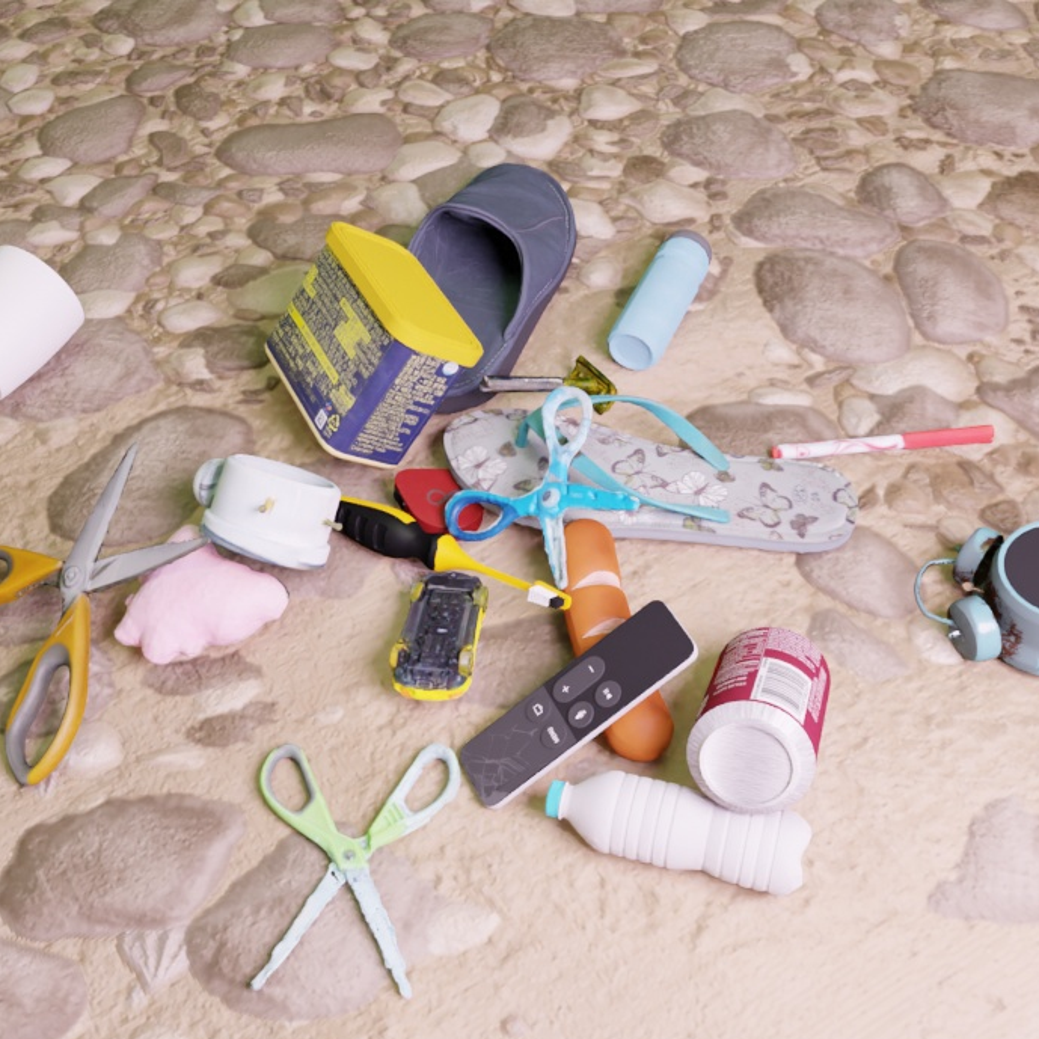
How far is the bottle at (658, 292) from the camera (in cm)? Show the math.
Opposite edges: (697, 234), (623, 367)
Actual size across the view ≈ 10.9 cm
Size in pixels = √((697 − 623)² + (367 − 234)²) = 152 px
Focal length ≈ 1380 px
Distance = focal length × actual size / size in pixels = 1380 × 10.9 / 152 = 99.0 cm
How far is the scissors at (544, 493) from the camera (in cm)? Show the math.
Opposite edges: (590, 397), (455, 538)
Actual size across the view ≈ 11.9 cm
Size in pixels = √((590 − 455)² + (538 − 397)²) = 195 px
Distance = focal length × actual size / size in pixels = 1380 × 11.9 / 195 = 84.2 cm
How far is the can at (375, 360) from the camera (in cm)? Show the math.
Opposite edges: (424, 267), (305, 422)
Actual size across the view ≈ 13.2 cm
Size in pixels = √((424 − 305)² + (422 − 267)²) = 195 px
Distance = focal length × actual size / size in pixels = 1380 × 13.2 / 195 = 93.4 cm
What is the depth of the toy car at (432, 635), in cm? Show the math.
Opposite edges: (449, 571), (424, 701)
Actual size across the view ≈ 7.9 cm
Size in pixels = √((449 − 424)² + (701 − 571)²) = 132 px
Distance = focal length × actual size / size in pixels = 1380 × 7.9 / 132 = 82.6 cm
